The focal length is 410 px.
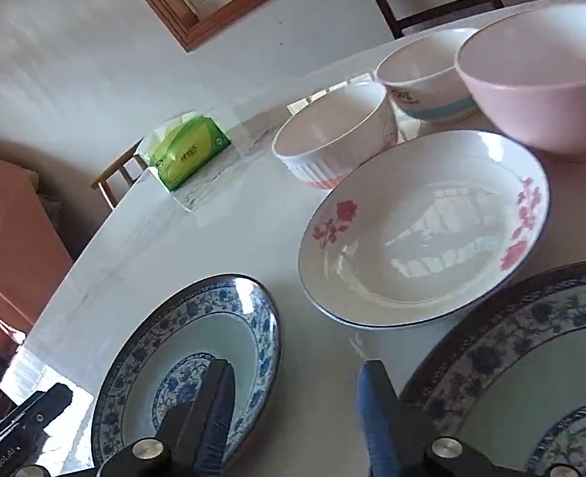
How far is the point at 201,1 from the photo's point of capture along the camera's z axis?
132.1 centimetres

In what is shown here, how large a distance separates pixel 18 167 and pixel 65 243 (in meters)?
0.598

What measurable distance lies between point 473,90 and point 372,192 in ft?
0.380

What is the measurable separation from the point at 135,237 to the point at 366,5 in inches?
36.68

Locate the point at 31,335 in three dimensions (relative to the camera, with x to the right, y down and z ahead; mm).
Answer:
(-493, 174, 635)

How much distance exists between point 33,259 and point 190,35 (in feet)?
5.034

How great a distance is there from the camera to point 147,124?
1655mm

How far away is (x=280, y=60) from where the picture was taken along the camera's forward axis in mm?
1278

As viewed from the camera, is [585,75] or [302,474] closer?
[302,474]

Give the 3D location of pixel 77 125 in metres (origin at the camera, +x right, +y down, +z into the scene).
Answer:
(-1.068, -0.579, 1.774)

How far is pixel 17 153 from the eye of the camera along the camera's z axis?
209.1 centimetres

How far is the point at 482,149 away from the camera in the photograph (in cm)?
26.0

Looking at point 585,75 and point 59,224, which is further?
point 59,224

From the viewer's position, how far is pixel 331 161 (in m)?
0.314

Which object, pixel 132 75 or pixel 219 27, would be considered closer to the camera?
pixel 219 27

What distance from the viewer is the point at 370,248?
0.943 ft

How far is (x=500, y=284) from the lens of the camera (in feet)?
0.576

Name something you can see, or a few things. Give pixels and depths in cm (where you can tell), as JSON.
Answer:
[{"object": "green tissue pack", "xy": [191, 145], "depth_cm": 63.4}, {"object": "small blue-patterned plate", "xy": [191, 367], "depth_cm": 29.2}, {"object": "teal band", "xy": [447, 110]}, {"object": "ribbed white bowl", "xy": [336, 135]}, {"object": "pink bowl", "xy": [561, 83]}]
